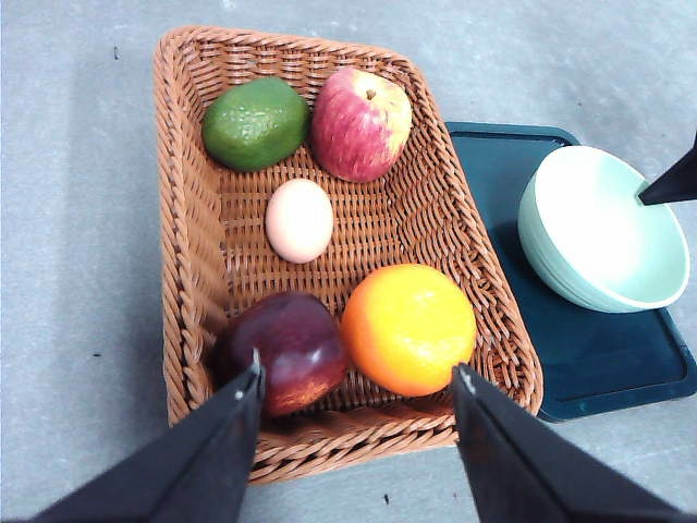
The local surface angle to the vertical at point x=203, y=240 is 24°.
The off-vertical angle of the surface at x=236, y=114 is 63°.
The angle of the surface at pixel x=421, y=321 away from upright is 79°.
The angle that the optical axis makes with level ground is 56°.
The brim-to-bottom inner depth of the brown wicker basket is 5.6 cm.
